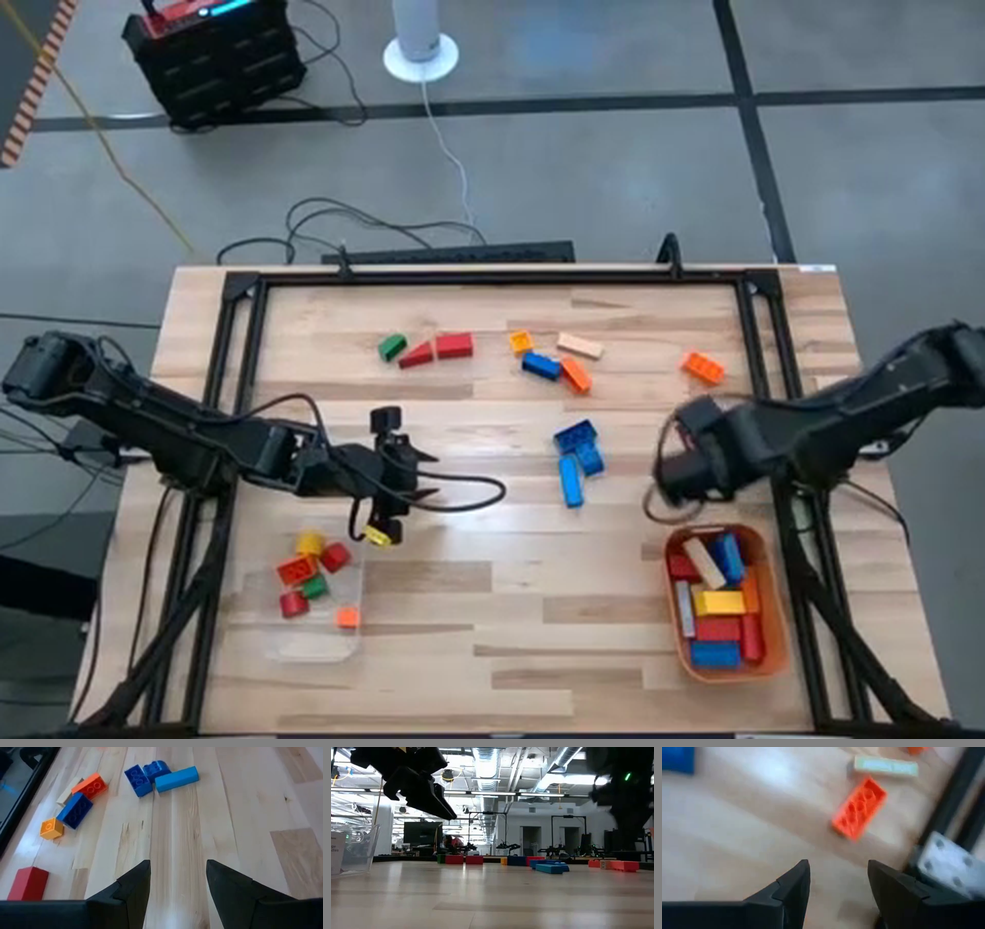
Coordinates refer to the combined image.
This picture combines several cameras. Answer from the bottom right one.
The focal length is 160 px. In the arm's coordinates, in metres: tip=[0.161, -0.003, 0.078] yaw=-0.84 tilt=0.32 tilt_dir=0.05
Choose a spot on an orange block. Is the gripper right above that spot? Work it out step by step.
Orange block: at (860, 807)
Going straight down, the gripper lands at: (819, 845)
Error right in the picture: about 0.043 m
Error up in the picture: about 0.043 m
Picture right, in the arm's axes = (cos(yaw), sin(yaw)) = (cos(-0.84), sin(-0.84)) = (0.667, -0.745)
Picture up, in the arm's axes = (-sin(yaw), cos(yaw)) = (0.745, 0.667)
Move = error right * picture right + error up * picture up = 0.043 * (0.667, -0.745) + 0.043 * (0.745, 0.667) = (0.061, -0.003) m
Target = tip + move = (0.161, -0.003) + (0.061, -0.003) = (0.222, -0.006) m
Length of the move = sqrt(0.061^2 + (-0.003)^2) = 0.061 m
Lined up (within 0.02 m)? 0.061 >= 0.02, so no
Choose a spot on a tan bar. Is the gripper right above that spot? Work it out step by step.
Tan bar: at (885, 767)
Going straight down, the gripper lands at: (819, 845)
Error right in the picture: about 0.074 m
Error up in the picture: about 0.090 m
Picture right, in the arm's axes = (cos(yaw), sin(yaw)) = (cos(-0.84), sin(-0.84)) = (0.667, -0.745)
Picture up, in the arm's axes = (-sin(yaw), cos(yaw)) = (0.745, 0.667)
Move = error right * picture right + error up * picture up = 0.074 * (0.667, -0.745) + 0.090 * (0.745, 0.667) = (0.116, 0.005) m
Target = tip + move = (0.161, -0.003) + (0.116, 0.005) = (0.277, 0.002) m
Length of the move = sqrt(0.116^2 + 0.005^2) = 0.116 m
Lined up (within 0.02 m)? 0.116 >= 0.02, so no
